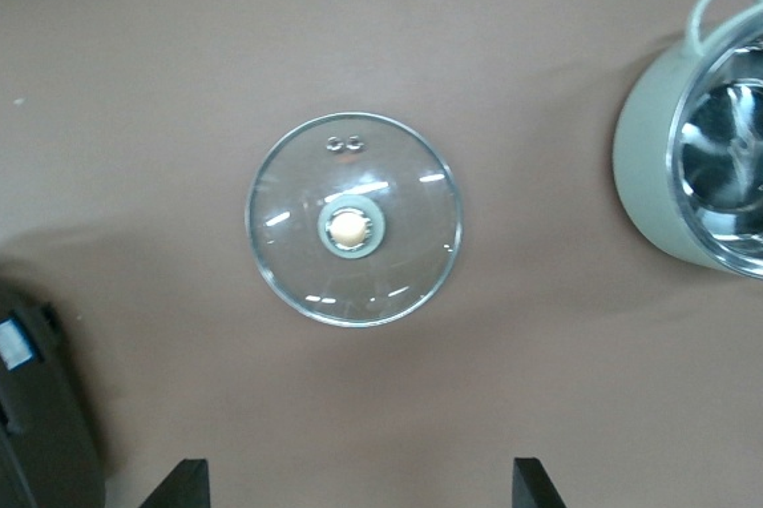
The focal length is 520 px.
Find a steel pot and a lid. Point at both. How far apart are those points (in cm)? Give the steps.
Steel pot: pixel (714, 150), depth ≈ 53.1 cm
Lid: pixel (354, 206), depth ≈ 54.5 cm
Gap in the image plane ≈ 37.9 cm
Depth gap = 54.5 - 53.1 = 1.4 cm
Straight-line distance = √(gap in the image plane² + depth gap²) = √(37.9² + 1.4²) = 37.9 cm
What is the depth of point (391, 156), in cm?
56.5
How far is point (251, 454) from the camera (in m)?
0.64
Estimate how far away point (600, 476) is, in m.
0.65
